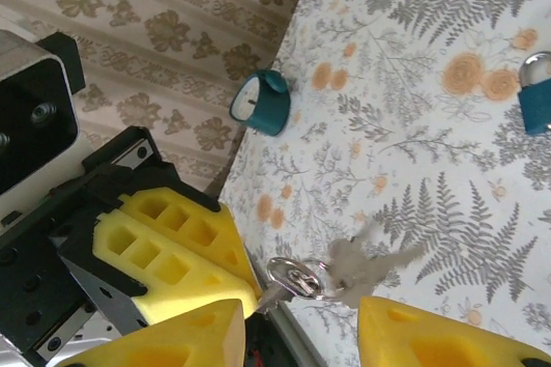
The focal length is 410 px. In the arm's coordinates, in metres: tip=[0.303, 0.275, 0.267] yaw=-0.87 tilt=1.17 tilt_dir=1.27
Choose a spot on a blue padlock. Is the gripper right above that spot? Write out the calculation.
Blue padlock: pixel (549, 95)
Going straight down, the gripper lands: right of the image
Error right in the image ≈ 0.002 m
Error up in the image ≈ 0.159 m
Image right, in the arm's axes = (cos(yaw), sin(yaw)) = (cos(-0.87), sin(-0.87)) = (0.645, -0.764)
Image up, in the arm's axes = (-sin(yaw), cos(yaw)) = (0.764, 0.645)
Move = error right × image right + error up × image up = 0.002 × (0.645, -0.764) + 0.159 × (0.764, 0.645) = (0.123, 0.101) m
Goal = tip + move = (0.303, 0.275) + (0.123, 0.101) = (0.426, 0.376) m
Distance to move = √(0.123² + 0.101²) = 0.159 m
Lined up (within 0.02 m)? 0.159 ≥ 0.02, so no
